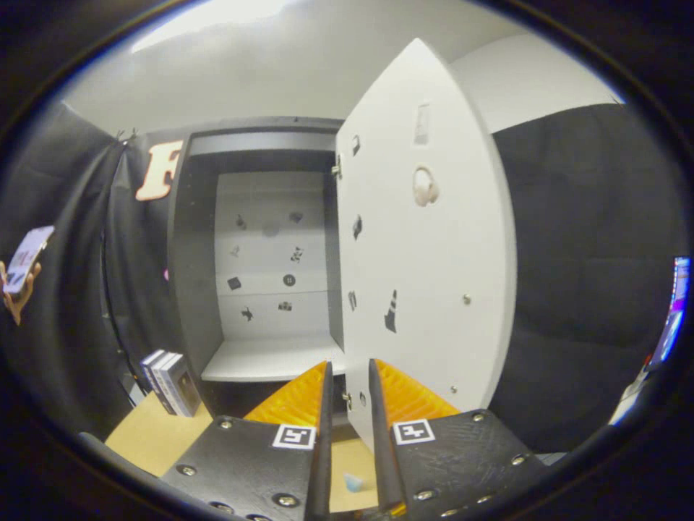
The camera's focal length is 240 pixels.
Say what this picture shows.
A gripper with orange fingertips is in front of an open grey cabinet with a white door.
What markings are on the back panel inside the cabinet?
It has small dark and grey pictures or stickers scattered across it.
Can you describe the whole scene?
A wide, rounded view shows a grey cabinet with its white door swung open, surrounded by black curtains. A gripper with black and orange fingers reaches in from the bottom, and some book-like items stand on a pale wooden surface to the left. A hand holding a phone is visible at the far left.
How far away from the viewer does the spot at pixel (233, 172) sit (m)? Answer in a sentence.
I'd say 0.664 m.
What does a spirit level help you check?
Whether a surface is level
